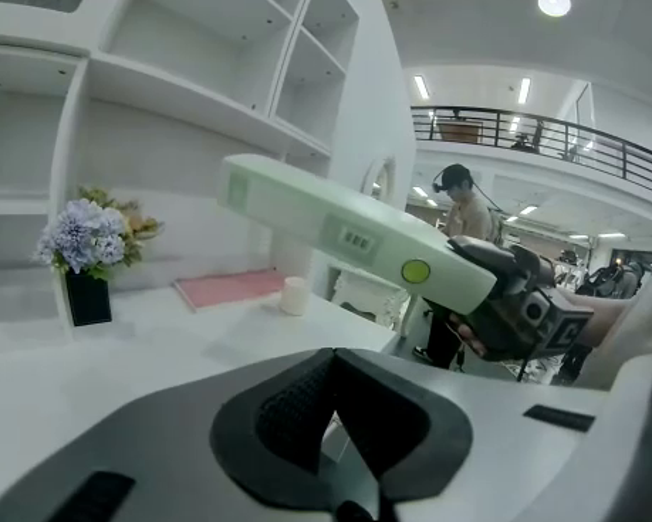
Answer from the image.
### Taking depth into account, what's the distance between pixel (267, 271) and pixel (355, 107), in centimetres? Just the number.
104.0

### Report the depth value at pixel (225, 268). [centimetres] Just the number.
76.4

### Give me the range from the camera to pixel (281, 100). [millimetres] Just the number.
697

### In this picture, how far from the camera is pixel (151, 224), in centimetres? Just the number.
45.9

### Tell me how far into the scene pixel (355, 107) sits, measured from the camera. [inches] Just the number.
41.7

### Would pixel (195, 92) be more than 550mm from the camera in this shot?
No.

